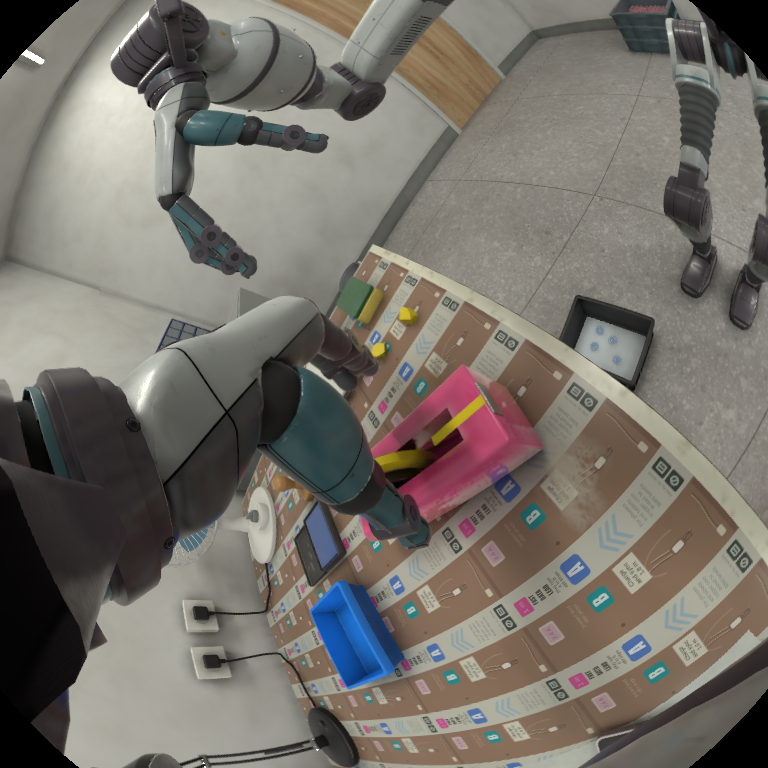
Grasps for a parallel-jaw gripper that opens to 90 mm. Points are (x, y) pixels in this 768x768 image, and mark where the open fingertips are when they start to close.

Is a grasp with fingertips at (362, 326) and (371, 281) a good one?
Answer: Yes

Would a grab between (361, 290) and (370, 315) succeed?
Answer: No

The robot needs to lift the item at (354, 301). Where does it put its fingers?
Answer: [[351, 321], [374, 280]]

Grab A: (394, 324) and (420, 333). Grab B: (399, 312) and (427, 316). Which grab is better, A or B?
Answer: B

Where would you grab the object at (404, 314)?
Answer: [[395, 324], [426, 308]]

